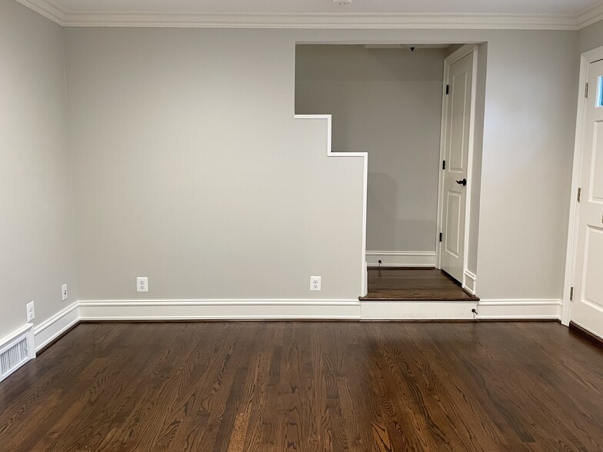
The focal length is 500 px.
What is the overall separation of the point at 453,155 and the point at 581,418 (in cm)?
258

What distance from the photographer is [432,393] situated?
277 centimetres

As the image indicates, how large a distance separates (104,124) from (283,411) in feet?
8.21

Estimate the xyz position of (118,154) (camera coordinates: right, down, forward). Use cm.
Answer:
(-138, -54, 379)

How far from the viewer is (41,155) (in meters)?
3.37

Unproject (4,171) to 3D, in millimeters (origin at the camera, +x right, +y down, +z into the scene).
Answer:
(-1754, -325, 2963)

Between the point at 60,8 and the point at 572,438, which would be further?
the point at 60,8

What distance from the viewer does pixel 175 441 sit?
2.30 metres

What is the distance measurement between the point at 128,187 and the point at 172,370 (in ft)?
4.94

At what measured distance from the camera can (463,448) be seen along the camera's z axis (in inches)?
88.7

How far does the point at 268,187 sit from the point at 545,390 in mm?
2288

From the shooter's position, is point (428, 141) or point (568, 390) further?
point (428, 141)

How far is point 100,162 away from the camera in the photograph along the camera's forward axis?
12.4 feet

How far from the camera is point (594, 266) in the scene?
356 cm

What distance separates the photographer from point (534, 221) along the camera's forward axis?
3896 millimetres

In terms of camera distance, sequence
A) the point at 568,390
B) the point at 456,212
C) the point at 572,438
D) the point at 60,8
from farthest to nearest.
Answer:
the point at 456,212
the point at 60,8
the point at 568,390
the point at 572,438

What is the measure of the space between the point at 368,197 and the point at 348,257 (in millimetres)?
1166

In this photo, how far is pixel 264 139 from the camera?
3.80m

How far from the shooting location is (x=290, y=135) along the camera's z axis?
12.5ft

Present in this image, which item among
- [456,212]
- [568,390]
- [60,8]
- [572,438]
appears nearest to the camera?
[572,438]

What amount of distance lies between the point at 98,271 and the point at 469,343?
2822 millimetres

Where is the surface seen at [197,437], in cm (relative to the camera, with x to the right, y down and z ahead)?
(-49, 98, 234)

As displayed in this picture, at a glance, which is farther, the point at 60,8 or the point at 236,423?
the point at 60,8
